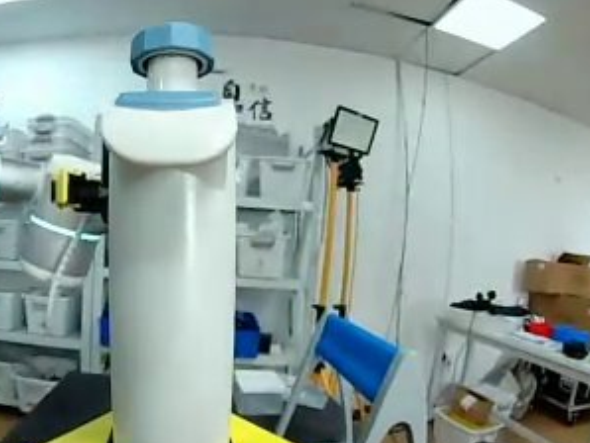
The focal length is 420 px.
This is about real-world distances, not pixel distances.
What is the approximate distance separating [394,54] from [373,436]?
3.098 m

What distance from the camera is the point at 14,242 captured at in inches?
76.92

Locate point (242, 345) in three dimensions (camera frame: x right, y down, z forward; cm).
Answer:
(-25.8, 63.6, 208.5)

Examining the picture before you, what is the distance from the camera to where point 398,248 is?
9.797ft

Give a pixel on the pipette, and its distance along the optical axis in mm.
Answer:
(171, 400), 86 mm

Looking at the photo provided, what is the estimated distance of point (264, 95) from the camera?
2826mm

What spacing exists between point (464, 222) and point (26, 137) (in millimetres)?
3120

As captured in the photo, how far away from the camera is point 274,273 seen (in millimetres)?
2172

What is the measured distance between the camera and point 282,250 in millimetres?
2157

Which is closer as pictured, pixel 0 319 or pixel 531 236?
pixel 0 319

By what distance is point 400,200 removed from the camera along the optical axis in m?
3.012

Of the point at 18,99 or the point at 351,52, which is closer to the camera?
the point at 18,99

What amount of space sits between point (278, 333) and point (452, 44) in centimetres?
241.9

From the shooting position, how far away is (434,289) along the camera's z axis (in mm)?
3049

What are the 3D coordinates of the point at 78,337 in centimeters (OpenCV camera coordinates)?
(-118.3, 64.1, 202.3)

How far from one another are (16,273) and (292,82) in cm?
230.4

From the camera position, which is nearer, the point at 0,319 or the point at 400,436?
the point at 0,319

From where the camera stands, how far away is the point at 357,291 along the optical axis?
289.0 centimetres
